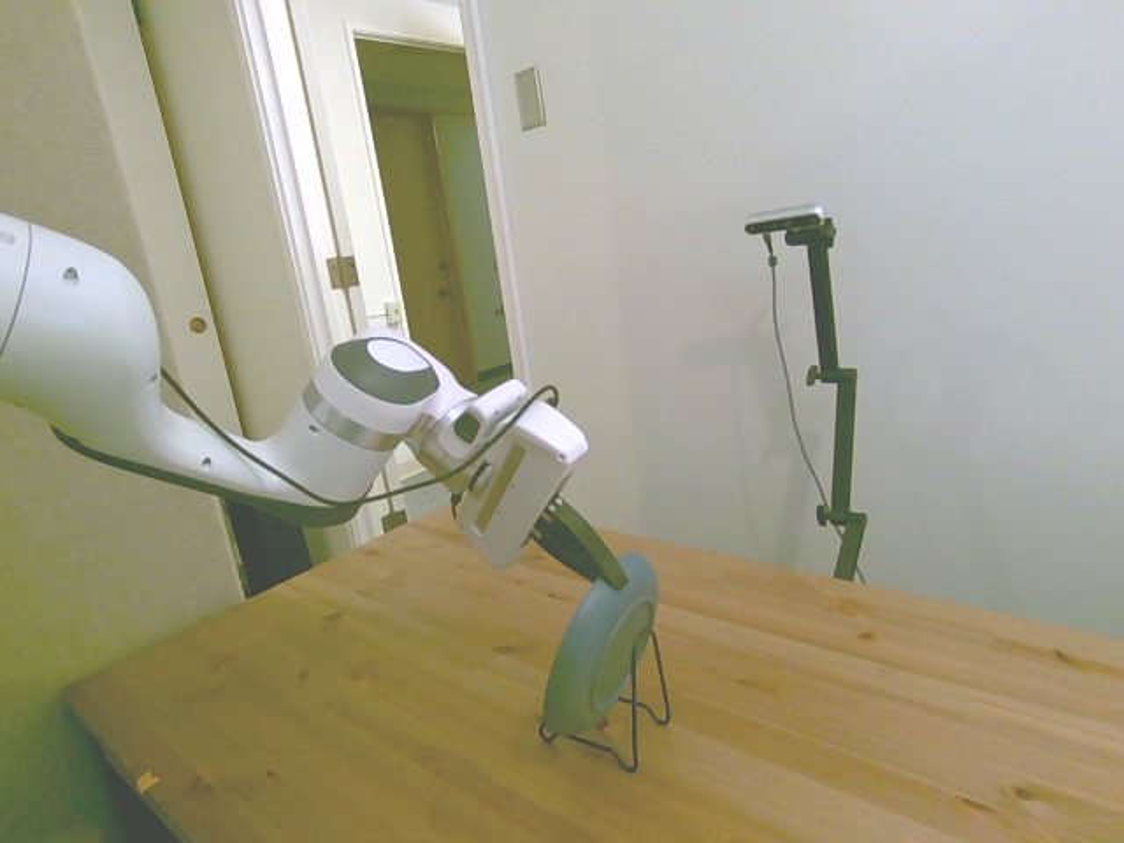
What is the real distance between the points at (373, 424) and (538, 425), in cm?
13.8
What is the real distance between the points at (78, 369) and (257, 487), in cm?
18.2
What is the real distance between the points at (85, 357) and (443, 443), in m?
0.289
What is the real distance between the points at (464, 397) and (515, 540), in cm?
14.7
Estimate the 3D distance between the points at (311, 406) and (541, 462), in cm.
19.9
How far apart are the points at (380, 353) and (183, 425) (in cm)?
16.2
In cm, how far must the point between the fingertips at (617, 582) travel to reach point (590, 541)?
4.5
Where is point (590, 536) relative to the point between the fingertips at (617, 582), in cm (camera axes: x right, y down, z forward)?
-2.4, -4.2, 0.2
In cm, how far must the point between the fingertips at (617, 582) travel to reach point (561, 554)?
5.9
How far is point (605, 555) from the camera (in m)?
0.632
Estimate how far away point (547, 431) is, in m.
0.587
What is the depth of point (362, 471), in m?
0.598
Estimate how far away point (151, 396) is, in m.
0.471
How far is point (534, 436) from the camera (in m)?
0.584
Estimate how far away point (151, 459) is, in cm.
50.1
